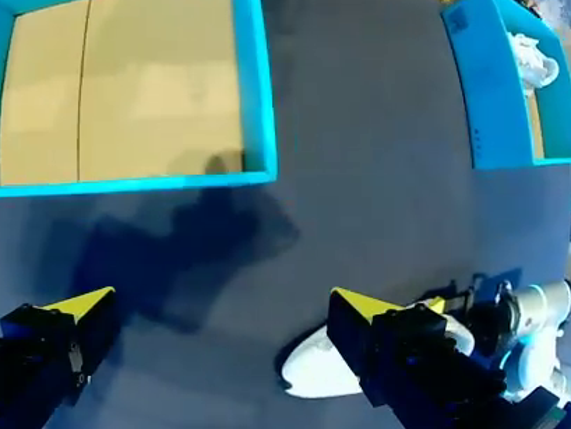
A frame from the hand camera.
By my estimate, the spot at (352,41) is 37.9 cm from the camera.
The camera depth at the spot at (159,376) is 35.8 cm.
The estimated depth of the spot at (430,27) from the camera is 41.7 cm.
Measured in 3D, the distance from the spot at (430,27) to the box at pixel (256,51) is 41.6 cm.
